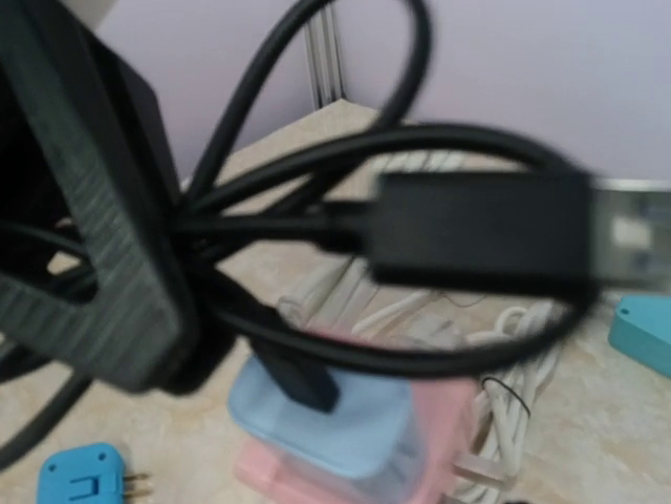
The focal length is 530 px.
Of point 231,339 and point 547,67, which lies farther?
point 547,67

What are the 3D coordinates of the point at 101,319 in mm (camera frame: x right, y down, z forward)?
(-35, 10, 77)

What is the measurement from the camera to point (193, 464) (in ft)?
1.070

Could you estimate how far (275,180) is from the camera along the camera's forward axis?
0.270 feet

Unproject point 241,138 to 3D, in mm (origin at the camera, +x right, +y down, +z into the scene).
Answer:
(-118, -152, 699)

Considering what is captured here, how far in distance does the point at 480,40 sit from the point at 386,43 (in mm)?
145

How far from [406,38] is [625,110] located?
277 mm

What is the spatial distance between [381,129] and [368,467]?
2.72 inches

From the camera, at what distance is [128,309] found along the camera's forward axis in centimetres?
7.6

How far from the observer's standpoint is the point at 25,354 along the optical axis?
8.7 centimetres

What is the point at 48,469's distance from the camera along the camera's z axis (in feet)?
1.025

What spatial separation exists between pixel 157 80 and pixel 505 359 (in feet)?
1.978

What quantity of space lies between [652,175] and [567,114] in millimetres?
105

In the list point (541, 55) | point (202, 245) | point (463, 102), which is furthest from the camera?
point (463, 102)

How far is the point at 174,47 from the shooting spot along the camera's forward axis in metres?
0.583

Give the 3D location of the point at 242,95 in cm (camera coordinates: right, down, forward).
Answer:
(-1.6, -2.9, 9.6)

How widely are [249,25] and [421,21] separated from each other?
620 millimetres

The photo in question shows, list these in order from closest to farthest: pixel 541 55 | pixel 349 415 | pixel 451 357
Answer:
1. pixel 451 357
2. pixel 349 415
3. pixel 541 55

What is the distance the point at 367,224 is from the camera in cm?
6.5

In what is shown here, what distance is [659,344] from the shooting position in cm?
31.9

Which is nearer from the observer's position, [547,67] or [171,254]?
[171,254]

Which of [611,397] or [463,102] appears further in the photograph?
[463,102]

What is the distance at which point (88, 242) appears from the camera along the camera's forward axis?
7.8cm
